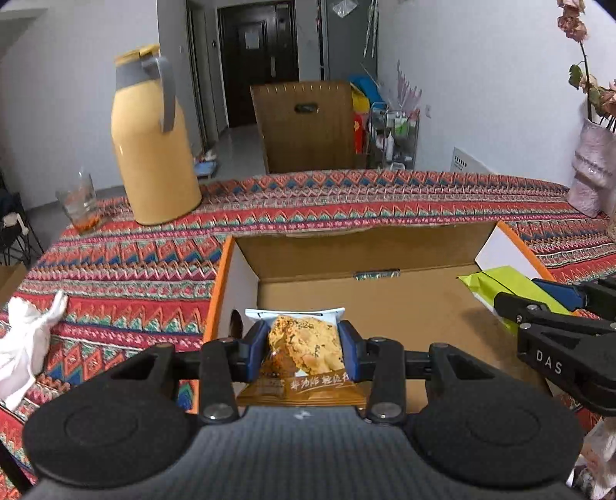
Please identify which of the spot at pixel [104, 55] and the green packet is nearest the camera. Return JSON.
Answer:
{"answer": "green packet"}
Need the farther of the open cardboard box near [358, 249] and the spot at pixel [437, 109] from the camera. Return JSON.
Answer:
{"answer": "spot at pixel [437, 109]"}
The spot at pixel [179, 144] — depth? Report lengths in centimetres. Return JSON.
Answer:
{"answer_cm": 42.2}
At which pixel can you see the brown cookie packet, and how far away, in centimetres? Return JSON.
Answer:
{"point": [303, 352], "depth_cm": 12.4}
